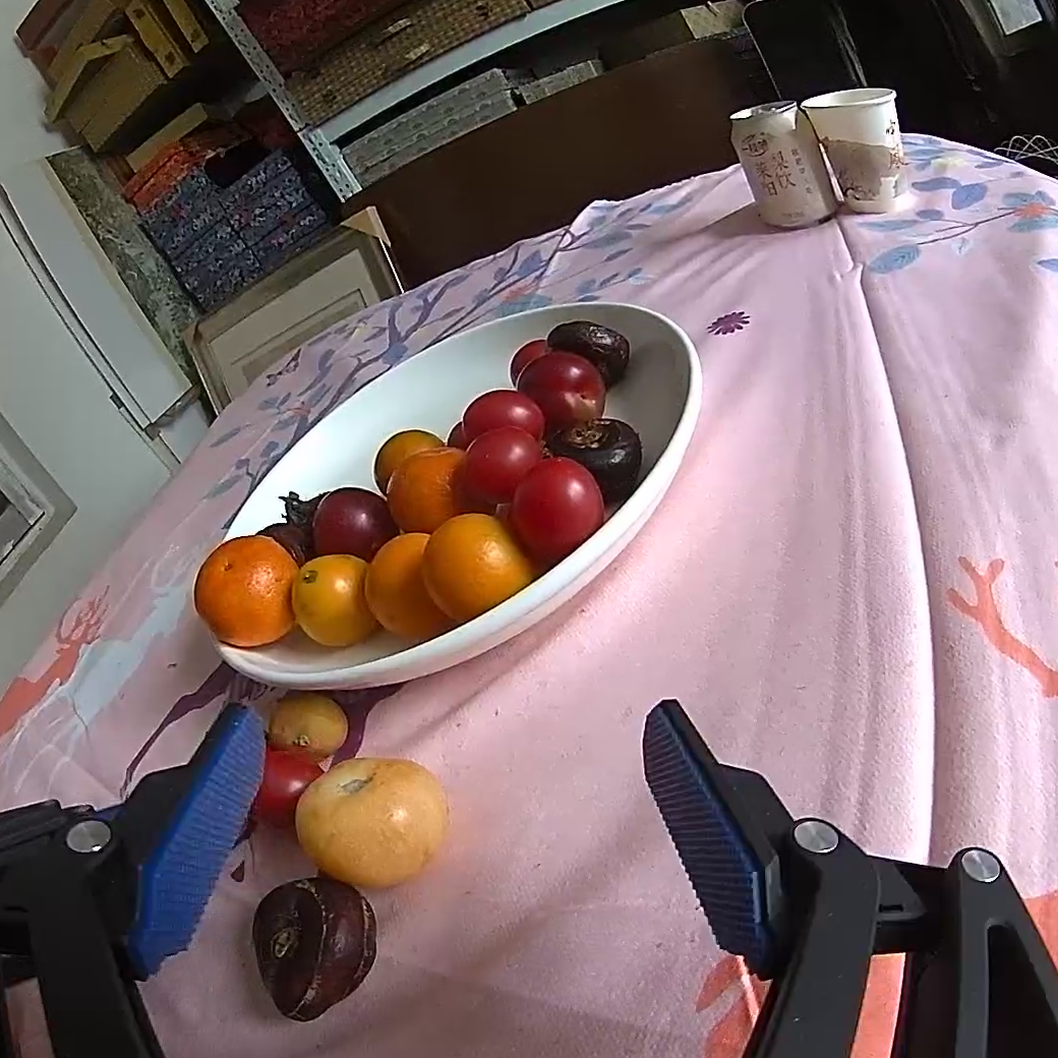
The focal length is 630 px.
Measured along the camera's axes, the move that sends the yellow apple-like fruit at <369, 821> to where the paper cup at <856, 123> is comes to 29 centimetres right, 35 centimetres up and 12 centimetres forward.
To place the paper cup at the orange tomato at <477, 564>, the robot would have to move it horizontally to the left in the image.
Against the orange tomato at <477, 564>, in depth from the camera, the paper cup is farther.
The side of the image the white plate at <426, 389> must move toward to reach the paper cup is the right.
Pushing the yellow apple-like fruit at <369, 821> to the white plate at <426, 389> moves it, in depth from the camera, farther
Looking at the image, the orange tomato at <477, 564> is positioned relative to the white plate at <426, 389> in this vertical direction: down.
